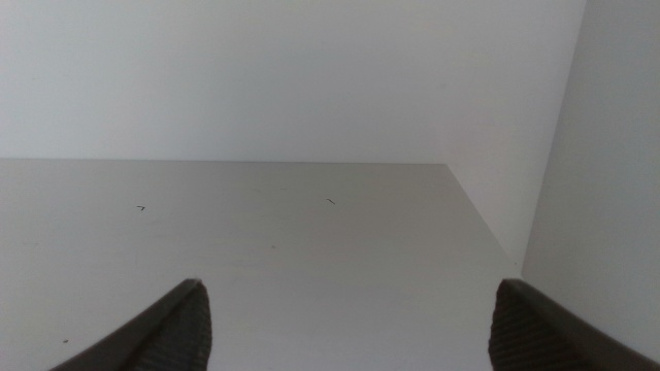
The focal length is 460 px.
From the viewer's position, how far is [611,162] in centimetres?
53.3

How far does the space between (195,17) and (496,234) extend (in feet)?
1.726

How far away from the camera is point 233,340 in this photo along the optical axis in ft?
1.138

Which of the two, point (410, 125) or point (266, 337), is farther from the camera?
point (410, 125)

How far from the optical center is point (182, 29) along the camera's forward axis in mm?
570

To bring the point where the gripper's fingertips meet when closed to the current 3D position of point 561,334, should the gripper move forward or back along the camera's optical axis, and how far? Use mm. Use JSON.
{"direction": "back", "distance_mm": 31}

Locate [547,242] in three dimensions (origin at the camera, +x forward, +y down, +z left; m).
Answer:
(0.664, 0.078, -0.318)

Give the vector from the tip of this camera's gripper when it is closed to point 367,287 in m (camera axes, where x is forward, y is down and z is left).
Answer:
(0.291, 0.055, -0.032)

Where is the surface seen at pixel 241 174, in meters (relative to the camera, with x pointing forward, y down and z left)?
(0.621, -0.018, 0.108)

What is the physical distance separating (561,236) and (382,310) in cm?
37.0

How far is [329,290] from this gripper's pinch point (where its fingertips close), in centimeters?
29.1

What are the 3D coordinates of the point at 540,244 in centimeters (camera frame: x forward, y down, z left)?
(68.0, 8.3, -31.6)

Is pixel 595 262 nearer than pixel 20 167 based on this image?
Yes

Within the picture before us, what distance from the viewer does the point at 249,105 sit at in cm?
61.7

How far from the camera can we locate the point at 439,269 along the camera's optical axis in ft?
1.434

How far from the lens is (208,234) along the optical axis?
48.3cm

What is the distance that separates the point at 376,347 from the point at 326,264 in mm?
112

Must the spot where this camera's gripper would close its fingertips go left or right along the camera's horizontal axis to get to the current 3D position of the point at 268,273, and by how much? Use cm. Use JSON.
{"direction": "left", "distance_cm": 5.7}

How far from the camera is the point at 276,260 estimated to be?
444 mm

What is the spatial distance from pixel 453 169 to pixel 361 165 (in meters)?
0.132

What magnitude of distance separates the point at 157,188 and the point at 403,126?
1.086 ft

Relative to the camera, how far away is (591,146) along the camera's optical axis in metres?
0.567

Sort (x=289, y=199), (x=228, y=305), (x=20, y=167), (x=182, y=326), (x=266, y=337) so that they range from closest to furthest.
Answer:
(x=182, y=326), (x=266, y=337), (x=228, y=305), (x=289, y=199), (x=20, y=167)

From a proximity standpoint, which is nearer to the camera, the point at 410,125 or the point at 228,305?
the point at 228,305

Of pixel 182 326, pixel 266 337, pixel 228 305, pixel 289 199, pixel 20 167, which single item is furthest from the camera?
pixel 20 167

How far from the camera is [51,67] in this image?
586 millimetres

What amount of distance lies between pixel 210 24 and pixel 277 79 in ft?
0.340
